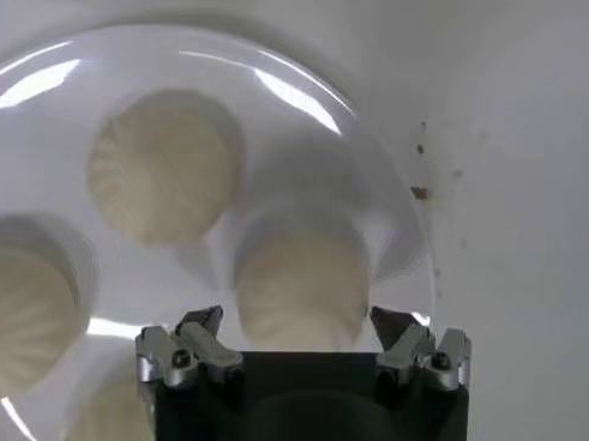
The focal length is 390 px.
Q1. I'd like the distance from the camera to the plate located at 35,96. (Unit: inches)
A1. 8.1 in

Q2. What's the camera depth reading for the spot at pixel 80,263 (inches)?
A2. 8.9 in

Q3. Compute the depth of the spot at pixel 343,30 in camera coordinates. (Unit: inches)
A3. 10.1 in

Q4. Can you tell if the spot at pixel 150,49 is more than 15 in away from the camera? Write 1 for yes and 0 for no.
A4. 0

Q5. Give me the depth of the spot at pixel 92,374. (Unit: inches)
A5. 9.0 in

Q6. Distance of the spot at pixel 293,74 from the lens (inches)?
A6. 9.0 in

